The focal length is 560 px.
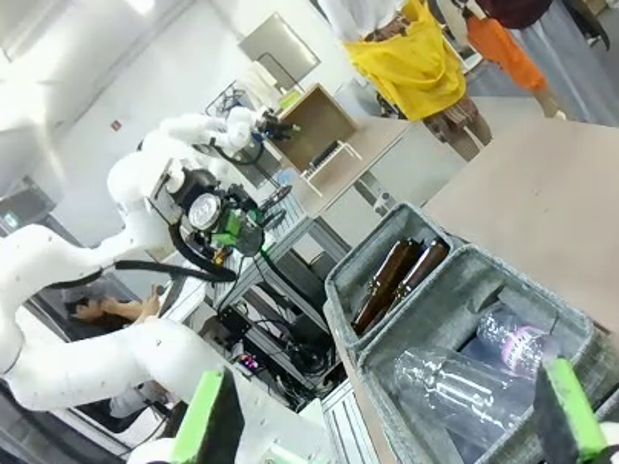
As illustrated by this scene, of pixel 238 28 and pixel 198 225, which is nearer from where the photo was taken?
pixel 198 225

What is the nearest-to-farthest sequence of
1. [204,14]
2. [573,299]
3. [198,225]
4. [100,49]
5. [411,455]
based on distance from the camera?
[411,455] → [573,299] → [198,225] → [100,49] → [204,14]

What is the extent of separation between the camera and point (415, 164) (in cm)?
251.5

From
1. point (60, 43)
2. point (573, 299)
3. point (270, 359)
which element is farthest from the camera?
point (60, 43)

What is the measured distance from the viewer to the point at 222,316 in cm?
244.4

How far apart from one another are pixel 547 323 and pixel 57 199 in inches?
234.32

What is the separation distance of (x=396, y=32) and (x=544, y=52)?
0.703m

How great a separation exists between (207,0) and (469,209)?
5224 millimetres

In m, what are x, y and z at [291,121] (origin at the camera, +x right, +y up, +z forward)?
(-0.086, 0.505, 2.527)

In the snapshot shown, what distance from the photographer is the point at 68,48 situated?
3891 mm

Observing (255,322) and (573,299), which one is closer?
(573,299)

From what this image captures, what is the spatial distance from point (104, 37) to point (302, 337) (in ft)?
10.678

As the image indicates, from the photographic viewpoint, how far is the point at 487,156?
42.50 inches

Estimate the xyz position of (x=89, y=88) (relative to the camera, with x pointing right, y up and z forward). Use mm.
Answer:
(-2183, 1396, 5079)

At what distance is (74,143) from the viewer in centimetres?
557.2

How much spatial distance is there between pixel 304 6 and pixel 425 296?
5.414m

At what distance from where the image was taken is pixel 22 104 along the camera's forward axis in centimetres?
400.2

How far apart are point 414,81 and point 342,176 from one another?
50.6 cm

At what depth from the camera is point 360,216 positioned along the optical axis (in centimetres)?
251.3

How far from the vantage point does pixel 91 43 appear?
165.09 inches

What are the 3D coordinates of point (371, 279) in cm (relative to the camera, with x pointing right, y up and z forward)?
(11.1, -8.6, 99.6)

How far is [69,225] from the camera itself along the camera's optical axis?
573.6 cm
